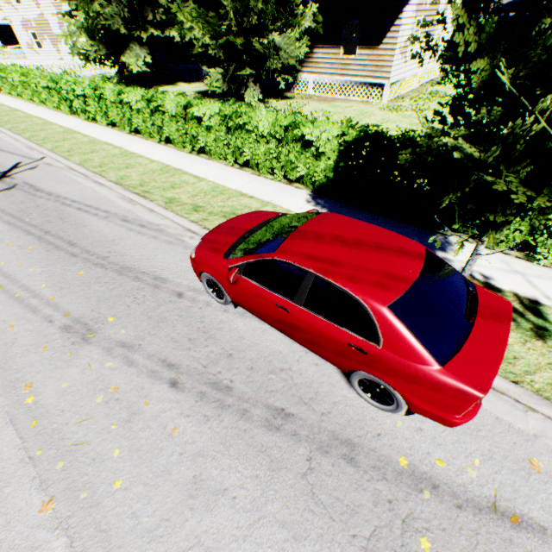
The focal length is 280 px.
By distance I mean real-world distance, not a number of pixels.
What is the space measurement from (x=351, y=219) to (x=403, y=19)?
1569 centimetres

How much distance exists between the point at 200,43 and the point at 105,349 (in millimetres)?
15621

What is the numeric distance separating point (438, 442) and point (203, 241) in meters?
4.56

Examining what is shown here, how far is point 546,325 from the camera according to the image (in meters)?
4.41

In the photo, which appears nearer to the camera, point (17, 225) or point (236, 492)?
point (236, 492)

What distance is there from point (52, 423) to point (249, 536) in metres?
2.93

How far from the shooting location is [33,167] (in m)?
10.4

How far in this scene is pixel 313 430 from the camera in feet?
11.5

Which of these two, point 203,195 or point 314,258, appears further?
point 203,195

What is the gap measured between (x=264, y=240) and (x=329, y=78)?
1739cm

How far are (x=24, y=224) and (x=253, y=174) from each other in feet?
21.3

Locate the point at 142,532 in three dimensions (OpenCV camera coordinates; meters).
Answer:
(-1.38, 2.65, 2.86)

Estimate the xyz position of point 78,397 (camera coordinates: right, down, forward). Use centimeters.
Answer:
(-279, 172, 391)

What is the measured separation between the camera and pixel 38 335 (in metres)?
4.72

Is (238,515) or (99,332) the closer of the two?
(238,515)

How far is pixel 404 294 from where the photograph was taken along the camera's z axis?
309 cm

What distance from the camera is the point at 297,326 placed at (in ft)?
12.3

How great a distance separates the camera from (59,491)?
3.13 meters

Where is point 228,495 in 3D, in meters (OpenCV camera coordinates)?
(-0.53, 2.43, 3.05)

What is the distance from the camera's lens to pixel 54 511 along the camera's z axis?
301 centimetres

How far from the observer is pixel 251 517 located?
2912mm

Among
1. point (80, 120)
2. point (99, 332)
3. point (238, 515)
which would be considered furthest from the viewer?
point (80, 120)

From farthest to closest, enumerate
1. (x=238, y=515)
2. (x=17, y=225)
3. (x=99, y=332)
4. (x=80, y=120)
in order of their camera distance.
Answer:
(x=80, y=120) → (x=17, y=225) → (x=99, y=332) → (x=238, y=515)
